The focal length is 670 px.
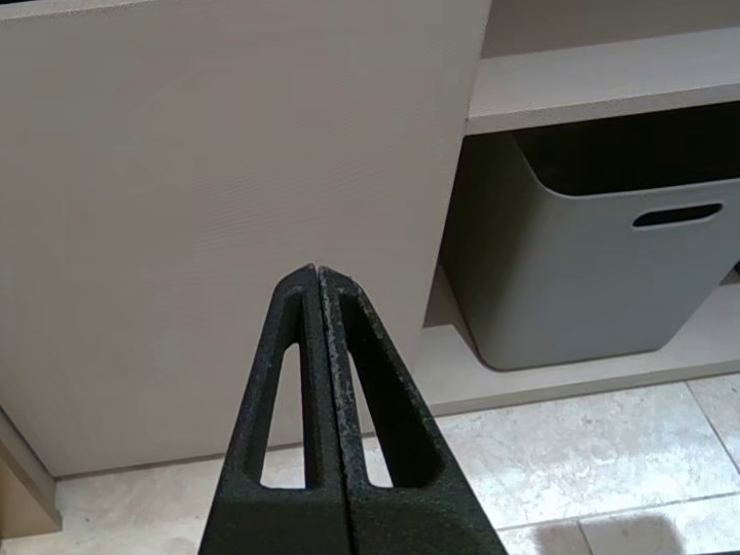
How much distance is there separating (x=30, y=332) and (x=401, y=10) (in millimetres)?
375

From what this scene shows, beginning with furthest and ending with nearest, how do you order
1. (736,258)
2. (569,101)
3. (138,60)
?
(736,258) > (569,101) > (138,60)

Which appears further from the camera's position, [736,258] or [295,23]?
[736,258]

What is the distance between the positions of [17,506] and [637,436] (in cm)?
71.4

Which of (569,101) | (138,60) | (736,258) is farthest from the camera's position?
(736,258)

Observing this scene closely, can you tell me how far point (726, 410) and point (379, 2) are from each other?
72.4cm

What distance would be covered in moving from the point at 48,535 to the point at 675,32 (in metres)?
0.781

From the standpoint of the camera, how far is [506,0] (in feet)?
1.936

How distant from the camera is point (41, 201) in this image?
420mm

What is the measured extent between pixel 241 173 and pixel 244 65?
0.268 feet

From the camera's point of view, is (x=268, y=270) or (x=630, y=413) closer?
(x=268, y=270)

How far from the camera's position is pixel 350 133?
448 millimetres

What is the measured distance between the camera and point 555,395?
85.9 cm

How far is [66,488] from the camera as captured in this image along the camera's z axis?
0.736m

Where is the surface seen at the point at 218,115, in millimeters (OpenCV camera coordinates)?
(-95, -100, 408)

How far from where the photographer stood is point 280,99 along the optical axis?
41.3 centimetres

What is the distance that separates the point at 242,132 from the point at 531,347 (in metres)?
0.491

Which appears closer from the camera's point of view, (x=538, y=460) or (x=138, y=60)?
(x=138, y=60)

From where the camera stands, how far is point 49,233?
0.441 metres

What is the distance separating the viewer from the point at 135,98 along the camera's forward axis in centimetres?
38.3

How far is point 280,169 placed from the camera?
1.490ft

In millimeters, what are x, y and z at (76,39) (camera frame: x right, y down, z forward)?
(-159, -129, 346)

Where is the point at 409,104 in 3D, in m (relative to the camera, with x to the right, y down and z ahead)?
(0.022, -0.110, 0.443)
